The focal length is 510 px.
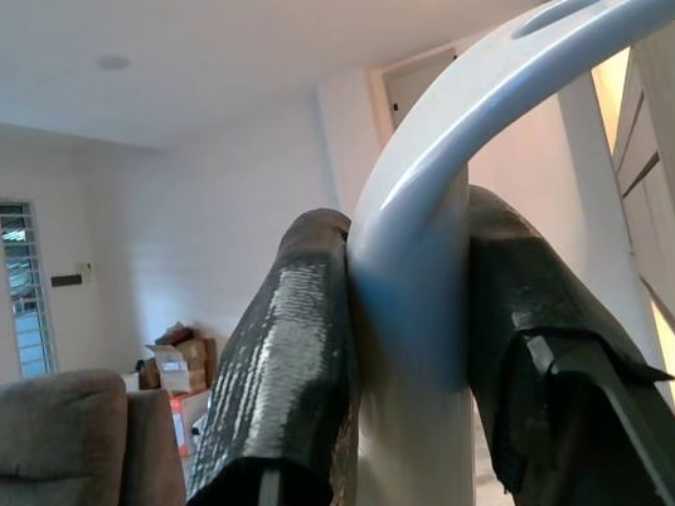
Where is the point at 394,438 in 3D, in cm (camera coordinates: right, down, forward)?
(0.9, 3.0, 8.3)

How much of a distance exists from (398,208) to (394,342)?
0.067 ft

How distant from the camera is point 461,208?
0.066 metres

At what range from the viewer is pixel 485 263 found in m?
0.068

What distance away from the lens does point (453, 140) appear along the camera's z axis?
0.201 feet

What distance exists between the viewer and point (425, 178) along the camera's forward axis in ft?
0.206

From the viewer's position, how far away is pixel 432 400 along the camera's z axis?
7.9 cm

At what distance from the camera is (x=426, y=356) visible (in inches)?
2.92

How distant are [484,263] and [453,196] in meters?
0.010

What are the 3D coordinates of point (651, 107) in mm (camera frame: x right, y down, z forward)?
(511, -236, 808)

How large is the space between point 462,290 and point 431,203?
1.5 centimetres

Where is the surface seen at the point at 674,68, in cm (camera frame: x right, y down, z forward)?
(53.2, -29.1, 78.2)

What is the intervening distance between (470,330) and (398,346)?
0.41 inches

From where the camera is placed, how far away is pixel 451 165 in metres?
0.062

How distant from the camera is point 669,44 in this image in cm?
78.7

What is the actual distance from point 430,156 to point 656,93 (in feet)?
3.035

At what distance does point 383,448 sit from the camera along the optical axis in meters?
0.085
